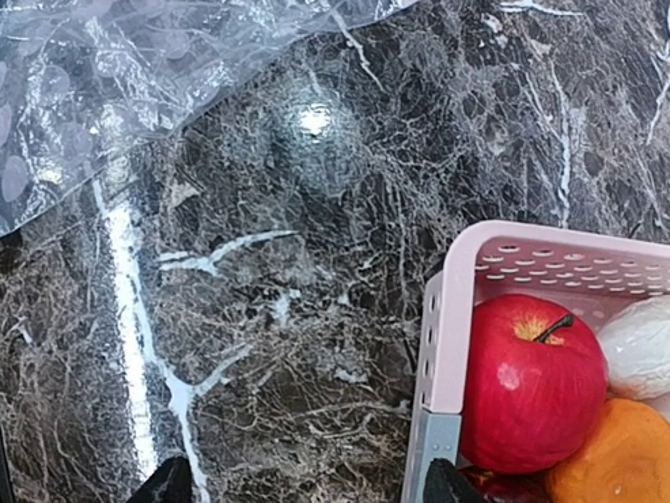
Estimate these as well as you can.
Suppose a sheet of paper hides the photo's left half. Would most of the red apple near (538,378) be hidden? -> No
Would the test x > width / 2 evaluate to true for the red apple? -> Yes
